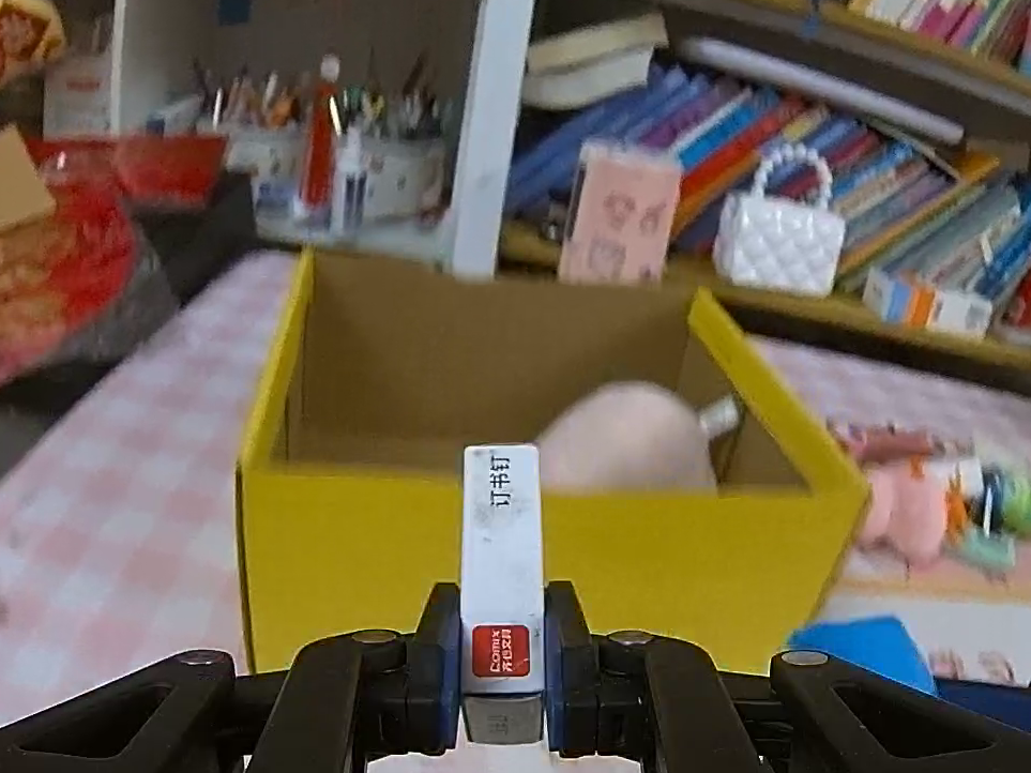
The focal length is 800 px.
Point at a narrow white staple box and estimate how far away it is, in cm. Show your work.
Location: (502, 543)
Endpoints: (460, 597), (544, 594)
Size in the image = √((544 - 460)² + (597 - 594)²) = 84 px
Physical size ≈ 1.4 cm
Distance = focal length × physical size / size in the image = 800 × 1.4 / 84 = 13.3 cm
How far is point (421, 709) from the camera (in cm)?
9.4
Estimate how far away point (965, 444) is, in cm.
61.4
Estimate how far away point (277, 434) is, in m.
0.31
